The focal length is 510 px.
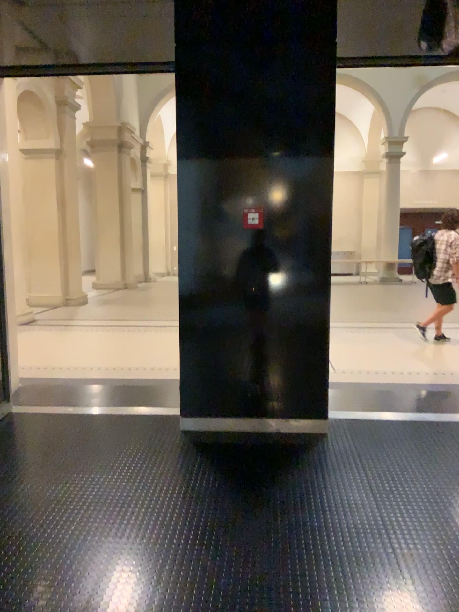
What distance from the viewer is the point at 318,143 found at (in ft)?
10.8

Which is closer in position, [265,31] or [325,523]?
[325,523]

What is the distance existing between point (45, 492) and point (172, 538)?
83 centimetres

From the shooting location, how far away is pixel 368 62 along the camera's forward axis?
3.57 metres

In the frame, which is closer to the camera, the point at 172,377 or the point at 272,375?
the point at 272,375

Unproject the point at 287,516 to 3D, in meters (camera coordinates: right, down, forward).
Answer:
(0.28, 1.06, 2.55)

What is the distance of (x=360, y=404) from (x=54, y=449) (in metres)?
2.34

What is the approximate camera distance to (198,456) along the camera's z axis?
126 inches

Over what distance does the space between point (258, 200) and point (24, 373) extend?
8.92ft

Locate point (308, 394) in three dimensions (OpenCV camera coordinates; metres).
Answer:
(0.53, 0.61, 3.47)

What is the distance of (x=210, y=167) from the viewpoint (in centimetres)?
335

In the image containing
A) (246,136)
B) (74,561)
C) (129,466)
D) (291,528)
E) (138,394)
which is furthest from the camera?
(138,394)

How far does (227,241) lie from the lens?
3393 millimetres

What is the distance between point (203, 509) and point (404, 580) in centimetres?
100

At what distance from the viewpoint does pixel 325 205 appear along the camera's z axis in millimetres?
3348

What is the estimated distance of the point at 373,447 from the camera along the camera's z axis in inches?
130

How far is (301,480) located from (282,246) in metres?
1.46

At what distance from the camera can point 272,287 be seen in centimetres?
340

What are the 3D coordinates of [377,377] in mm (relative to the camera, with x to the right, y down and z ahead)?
(1353, 676, 4703)

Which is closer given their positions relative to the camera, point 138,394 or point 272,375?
point 272,375

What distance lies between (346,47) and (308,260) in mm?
1557

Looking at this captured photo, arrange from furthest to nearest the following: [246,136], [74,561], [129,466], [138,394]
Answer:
[138,394], [246,136], [129,466], [74,561]

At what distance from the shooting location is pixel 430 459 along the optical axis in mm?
3129
